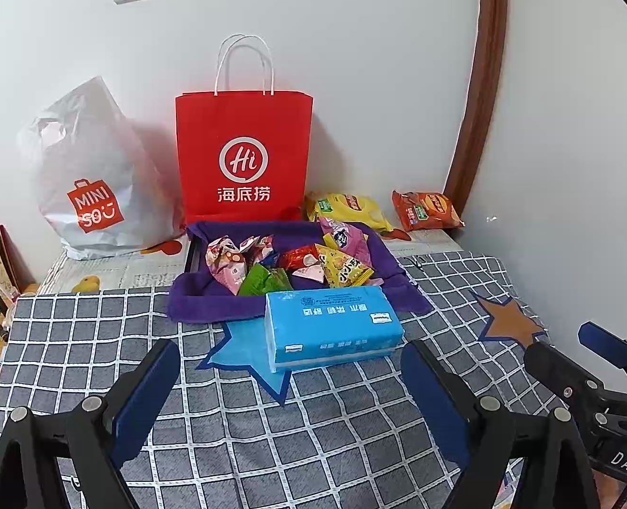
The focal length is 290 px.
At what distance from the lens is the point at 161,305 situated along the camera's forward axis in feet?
1.22

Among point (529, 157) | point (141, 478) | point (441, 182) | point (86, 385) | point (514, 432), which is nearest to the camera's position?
point (514, 432)

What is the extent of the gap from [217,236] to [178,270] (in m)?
0.10

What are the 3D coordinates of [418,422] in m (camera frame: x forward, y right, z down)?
(0.277, 0.122, 0.187)

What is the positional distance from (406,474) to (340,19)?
0.73 meters

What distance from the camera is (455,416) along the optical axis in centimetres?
6.8

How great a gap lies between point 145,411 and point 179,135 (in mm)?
458

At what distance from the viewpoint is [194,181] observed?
0.48 metres

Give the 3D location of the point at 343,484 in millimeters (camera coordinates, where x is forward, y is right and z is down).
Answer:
(219, 34, 221)

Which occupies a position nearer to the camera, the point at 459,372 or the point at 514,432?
the point at 514,432

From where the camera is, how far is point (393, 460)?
24.3 cm

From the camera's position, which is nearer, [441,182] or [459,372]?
[459,372]

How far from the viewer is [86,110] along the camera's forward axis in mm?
282

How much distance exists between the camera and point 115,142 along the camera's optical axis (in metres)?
0.35

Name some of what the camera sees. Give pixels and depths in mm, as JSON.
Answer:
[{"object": "grey Miniso plastic bag", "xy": [95, 188], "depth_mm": 372}, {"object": "red paper bag", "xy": [244, 154], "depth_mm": 475}, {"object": "yellow chip bag", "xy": [350, 210], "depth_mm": 621}, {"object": "orange chip bag", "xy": [426, 210], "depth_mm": 693}, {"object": "blue tissue pack", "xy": [332, 326], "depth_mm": 323}, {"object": "checked cloth", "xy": [296, 431], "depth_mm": 265}]

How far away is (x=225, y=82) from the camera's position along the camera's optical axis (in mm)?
478

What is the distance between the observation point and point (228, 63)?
454 mm

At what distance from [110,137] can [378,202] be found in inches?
24.79
